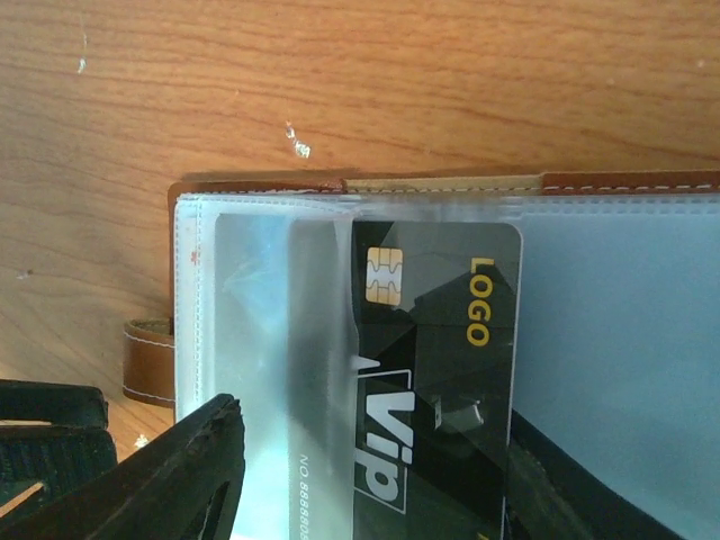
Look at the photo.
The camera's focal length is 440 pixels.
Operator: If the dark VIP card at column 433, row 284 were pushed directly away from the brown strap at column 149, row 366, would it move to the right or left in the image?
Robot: Right.
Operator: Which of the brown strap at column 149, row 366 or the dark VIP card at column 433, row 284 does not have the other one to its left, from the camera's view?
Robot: The brown strap.
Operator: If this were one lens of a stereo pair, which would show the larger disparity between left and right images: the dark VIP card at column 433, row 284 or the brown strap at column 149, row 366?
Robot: The dark VIP card.
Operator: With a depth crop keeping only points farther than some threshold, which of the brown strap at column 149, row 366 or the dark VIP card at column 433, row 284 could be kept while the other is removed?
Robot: The brown strap.
